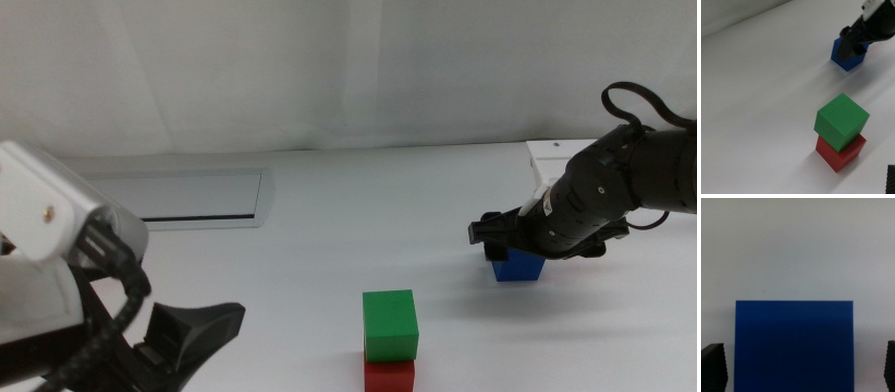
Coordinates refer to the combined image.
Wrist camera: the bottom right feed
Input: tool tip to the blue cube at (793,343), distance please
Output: roughly 0.9in
